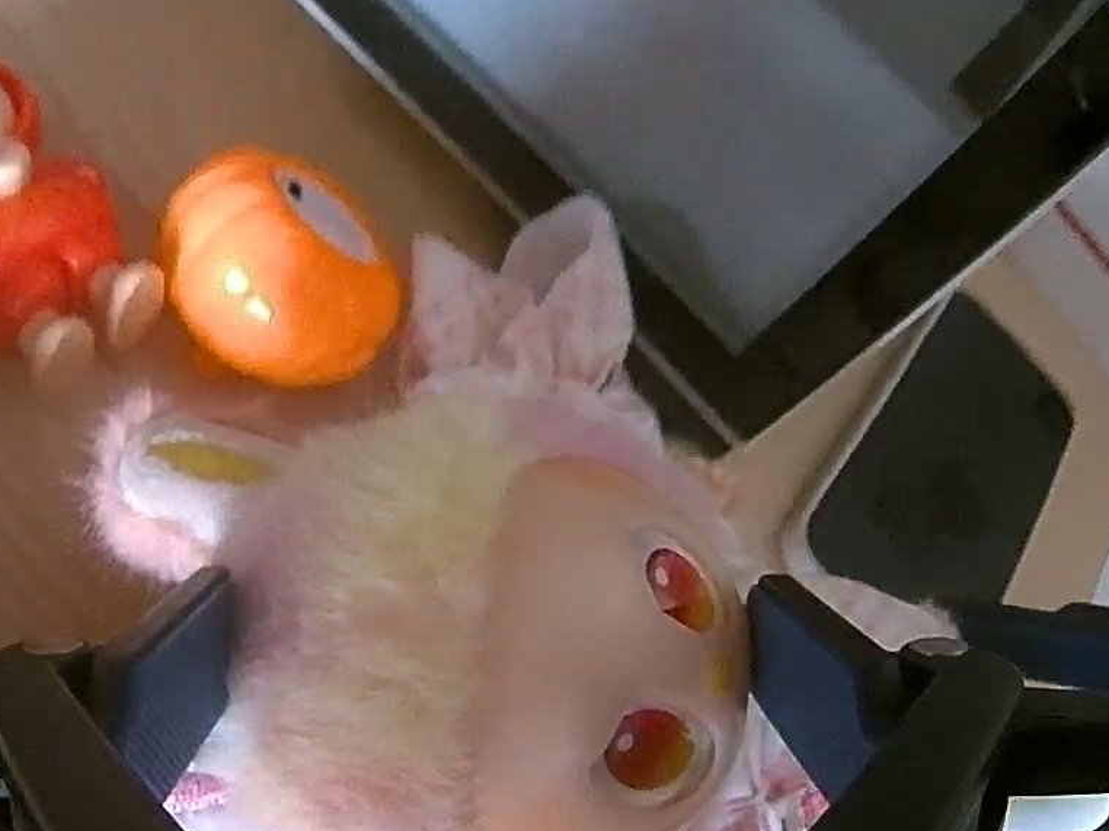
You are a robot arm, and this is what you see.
the small red-hooded figurine @ [0, 240] depth estimate (centimeters) = 19.8
required jaw opening for the orange toy @ [284, 285] (centimeters) = 5.6
farther from viewpoint the doll @ [494, 627] vs the orange toy @ [284, 285] = orange toy
